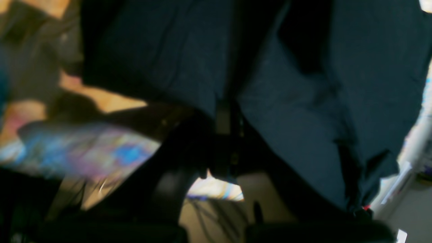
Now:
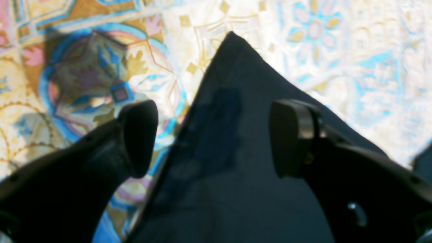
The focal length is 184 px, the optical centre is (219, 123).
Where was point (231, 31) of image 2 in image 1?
out of view
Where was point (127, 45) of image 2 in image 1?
out of view
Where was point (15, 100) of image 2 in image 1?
out of view
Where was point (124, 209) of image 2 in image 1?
out of view
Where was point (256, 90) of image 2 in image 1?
out of view
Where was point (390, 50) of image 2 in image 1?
out of view
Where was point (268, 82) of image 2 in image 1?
out of view
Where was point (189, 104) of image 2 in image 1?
out of view
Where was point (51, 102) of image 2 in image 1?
out of view
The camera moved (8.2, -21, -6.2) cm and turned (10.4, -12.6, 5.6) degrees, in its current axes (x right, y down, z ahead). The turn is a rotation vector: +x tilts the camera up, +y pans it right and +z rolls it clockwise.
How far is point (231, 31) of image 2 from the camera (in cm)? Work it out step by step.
Match in image 1: out of view, so can't triangulate
Depth: about 14.4 cm
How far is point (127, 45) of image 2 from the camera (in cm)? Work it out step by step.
Match in image 1: out of view, so can't triangulate
Depth: about 12.5 cm
